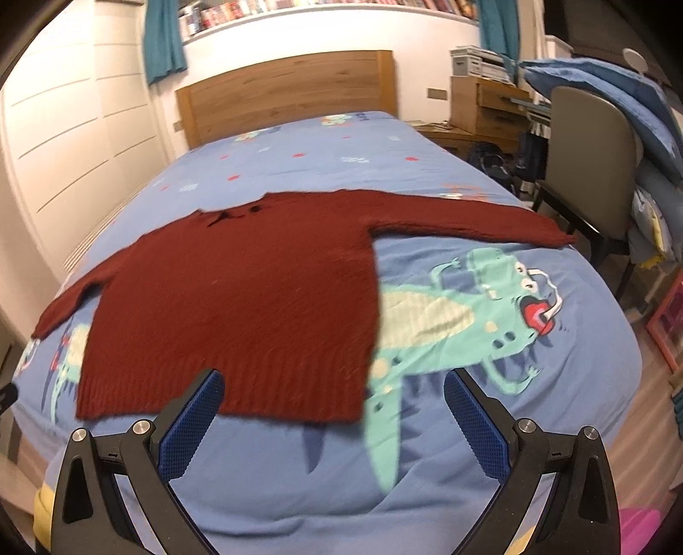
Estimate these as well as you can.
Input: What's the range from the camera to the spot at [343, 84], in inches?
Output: Estimated at 53.9 inches.
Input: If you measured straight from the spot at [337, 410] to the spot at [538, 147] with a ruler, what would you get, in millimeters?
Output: approx 1875 millimeters
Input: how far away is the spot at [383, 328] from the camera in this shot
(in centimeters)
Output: Around 28.3 centimeters.
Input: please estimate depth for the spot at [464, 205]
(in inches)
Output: The camera is 17.7 inches from the spot at [464, 205].
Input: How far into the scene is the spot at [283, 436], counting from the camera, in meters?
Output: That's 0.214 meters.
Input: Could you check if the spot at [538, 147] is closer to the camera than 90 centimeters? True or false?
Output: False
